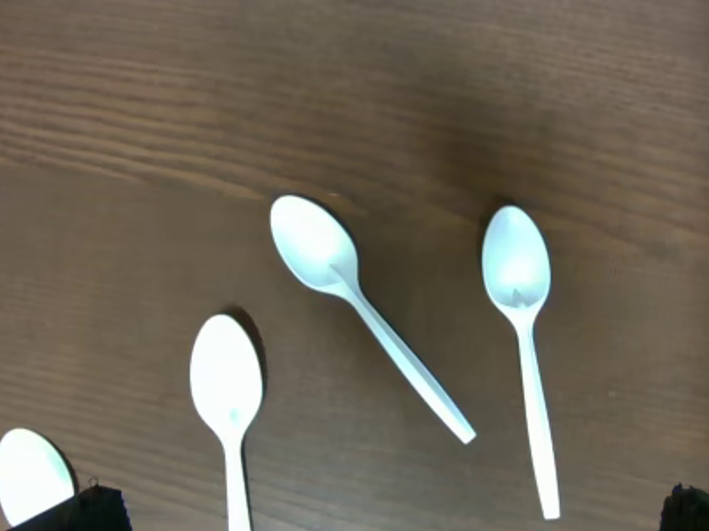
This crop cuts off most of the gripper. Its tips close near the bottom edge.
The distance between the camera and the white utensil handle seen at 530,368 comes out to thirty-one centimetres.
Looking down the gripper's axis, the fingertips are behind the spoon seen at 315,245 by twenty-four centimetres.
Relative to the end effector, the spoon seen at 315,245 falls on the left.
